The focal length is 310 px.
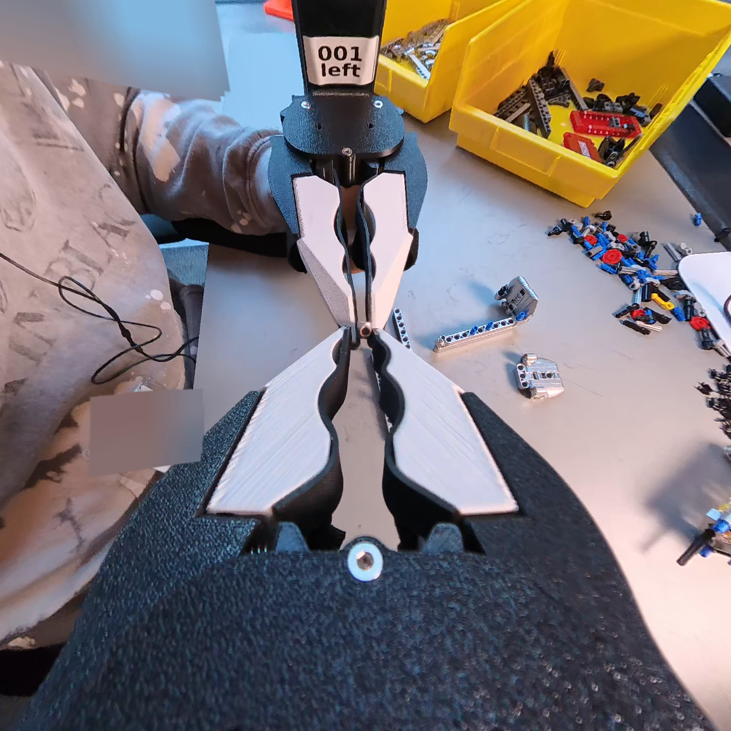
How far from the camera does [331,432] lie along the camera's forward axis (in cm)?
8.3

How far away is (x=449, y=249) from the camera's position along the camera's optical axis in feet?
1.124

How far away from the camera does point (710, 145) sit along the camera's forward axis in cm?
42.1

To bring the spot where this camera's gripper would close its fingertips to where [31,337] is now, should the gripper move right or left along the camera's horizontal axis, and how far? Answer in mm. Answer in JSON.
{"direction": "left", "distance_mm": 215}

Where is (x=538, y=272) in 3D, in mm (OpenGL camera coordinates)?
(187, 100, -331)

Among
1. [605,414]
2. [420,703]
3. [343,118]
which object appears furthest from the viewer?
[605,414]

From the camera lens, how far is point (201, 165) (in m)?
0.284

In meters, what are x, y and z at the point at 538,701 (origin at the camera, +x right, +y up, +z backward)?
(0.022, -0.042, -0.038)

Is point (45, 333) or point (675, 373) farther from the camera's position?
point (675, 373)

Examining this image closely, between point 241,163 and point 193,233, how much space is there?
0.116m

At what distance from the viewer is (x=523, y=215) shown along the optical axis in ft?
1.199

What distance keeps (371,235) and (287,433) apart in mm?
135

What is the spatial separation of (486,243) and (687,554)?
312mm

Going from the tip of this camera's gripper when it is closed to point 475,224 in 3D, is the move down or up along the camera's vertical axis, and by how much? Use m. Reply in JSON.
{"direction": "up", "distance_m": 0.151}

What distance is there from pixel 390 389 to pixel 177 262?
1220 millimetres

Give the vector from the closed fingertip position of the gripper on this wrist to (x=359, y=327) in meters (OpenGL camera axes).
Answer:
(-0.003, 0.005, -0.002)

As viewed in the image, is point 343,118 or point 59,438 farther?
point 59,438

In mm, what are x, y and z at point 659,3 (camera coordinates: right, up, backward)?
(374, 460, -390)

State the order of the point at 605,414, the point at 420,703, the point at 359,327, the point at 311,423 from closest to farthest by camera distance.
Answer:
1. the point at 420,703
2. the point at 311,423
3. the point at 359,327
4. the point at 605,414

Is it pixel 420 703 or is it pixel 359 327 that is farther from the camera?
pixel 359 327

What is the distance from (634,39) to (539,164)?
28.3cm

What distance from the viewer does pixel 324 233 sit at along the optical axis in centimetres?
16.6

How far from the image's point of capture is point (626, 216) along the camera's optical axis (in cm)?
36.6

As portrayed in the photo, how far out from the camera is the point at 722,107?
42.9 cm

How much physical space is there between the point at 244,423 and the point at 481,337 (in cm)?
25.3

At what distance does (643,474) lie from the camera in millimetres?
249

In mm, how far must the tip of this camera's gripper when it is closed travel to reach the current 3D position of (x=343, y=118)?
137
